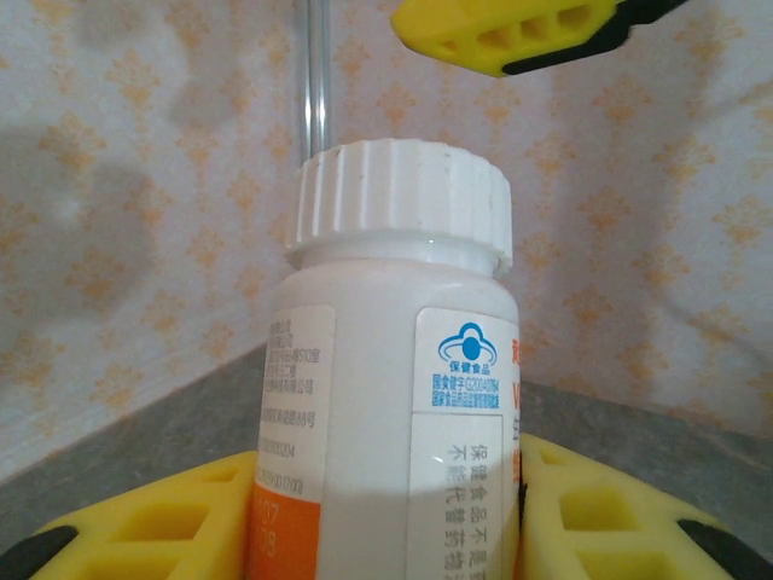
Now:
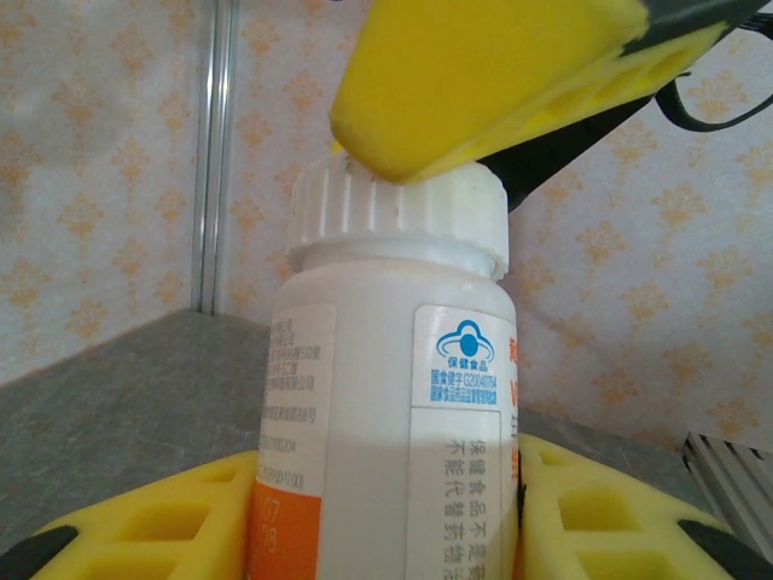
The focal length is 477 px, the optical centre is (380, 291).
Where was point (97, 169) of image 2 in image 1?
[216, 203]
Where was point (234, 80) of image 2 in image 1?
[330, 104]
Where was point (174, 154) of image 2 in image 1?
[281, 181]
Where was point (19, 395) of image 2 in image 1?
[166, 411]
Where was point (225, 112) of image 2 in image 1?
[324, 136]
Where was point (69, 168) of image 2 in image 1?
[193, 205]
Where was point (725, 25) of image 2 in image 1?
moved
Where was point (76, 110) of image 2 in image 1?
[196, 152]
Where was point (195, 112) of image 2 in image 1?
[296, 140]
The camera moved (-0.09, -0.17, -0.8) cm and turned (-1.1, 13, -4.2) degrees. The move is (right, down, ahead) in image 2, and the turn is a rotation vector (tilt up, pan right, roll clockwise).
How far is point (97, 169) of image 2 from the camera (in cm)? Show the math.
In image 1: (216, 203)
Lens distortion: small
With the camera's turn undone = (216, 203) rotated by (1.1, -13, 4.2) degrees = (90, 165)
Disparity in x = 90 − 97 = -7 px, too small to triangulate
Depth by eye ≈ 53.6 cm
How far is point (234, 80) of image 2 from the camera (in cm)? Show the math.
In image 1: (330, 104)
Lens distortion: small
With the camera's turn undone = (330, 104) rotated by (1.1, -13, 4.2) degrees = (231, 76)
Disparity in y = 76 − 80 = -4 px, too small to triangulate
Depth by eye ≈ 67.3 cm
